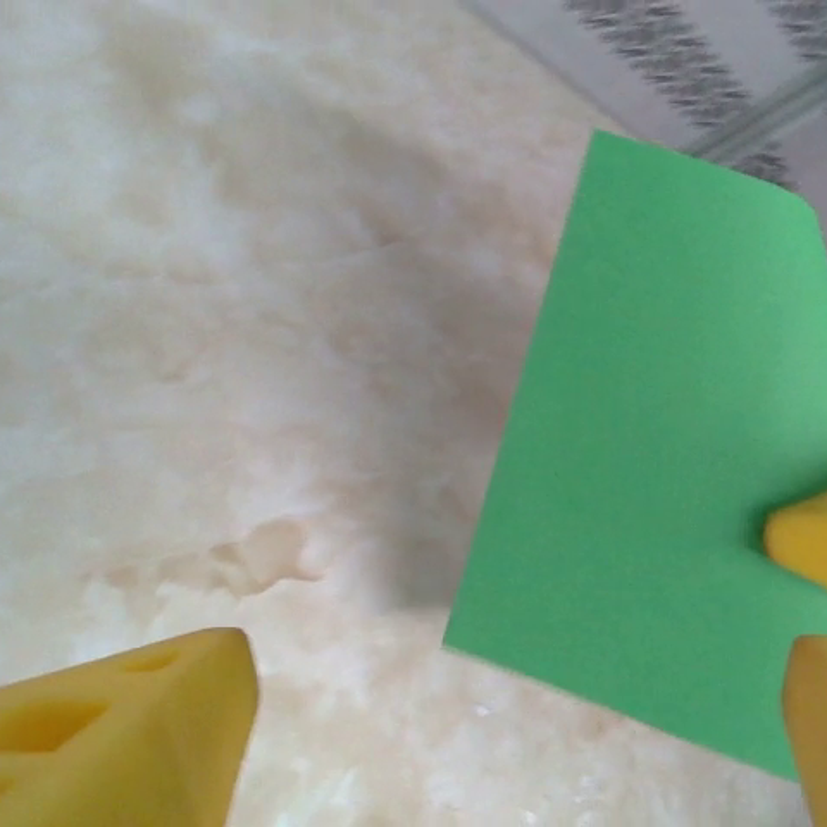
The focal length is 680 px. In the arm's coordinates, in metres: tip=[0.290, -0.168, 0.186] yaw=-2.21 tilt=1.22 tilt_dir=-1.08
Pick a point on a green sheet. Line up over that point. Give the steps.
Green sheet: pixel (688, 400)
Spot straight below the gripper: (51, 747)
Gap right in the picture ≈ 0.106 m
Gap up in the picture ≈ 0.105 m
Picture right, in the arm's axes = (cos(yaw), sin(yaw)) = (cos(-2.21), sin(-2.21)) = (-0.597, -0.803)
Picture up, in the arm's axes = (-sin(yaw), cos(yaw)) = (0.803, -0.597)
Move = gap right * picture right + gap up * picture up = 0.106 * (-0.597, -0.803) + 0.105 * (0.803, -0.597) = (0.021, -0.148) m
Target = tip + move = (0.290, -0.168) + (0.021, -0.148) = (0.311, -0.316) m
Length of the move = sqrt(0.021^2 + (-0.148)^2) = 0.149 m
Lined up already (within 0.02 m)? 0.149 >= 0.02, so no
